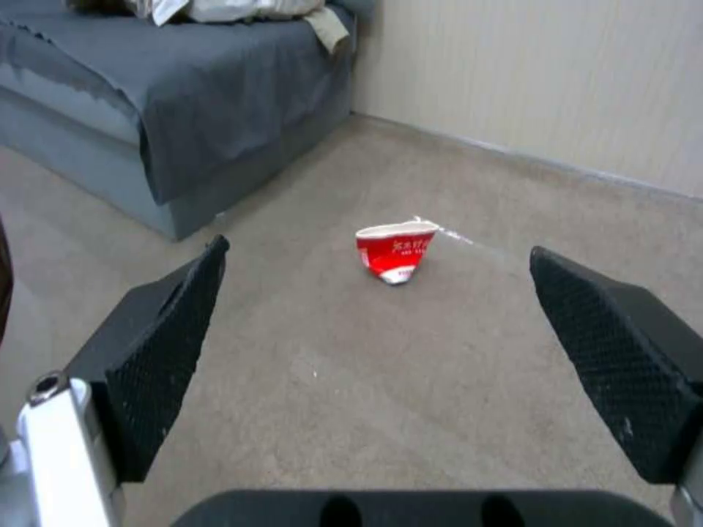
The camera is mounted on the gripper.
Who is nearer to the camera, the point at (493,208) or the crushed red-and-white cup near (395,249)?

crushed red-and-white cup near (395,249)

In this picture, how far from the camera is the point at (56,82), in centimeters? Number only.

72.9

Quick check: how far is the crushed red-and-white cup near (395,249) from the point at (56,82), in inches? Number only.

29.3

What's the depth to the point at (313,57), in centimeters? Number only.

92.9

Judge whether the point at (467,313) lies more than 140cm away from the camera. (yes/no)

no

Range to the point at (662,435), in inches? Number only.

3.1

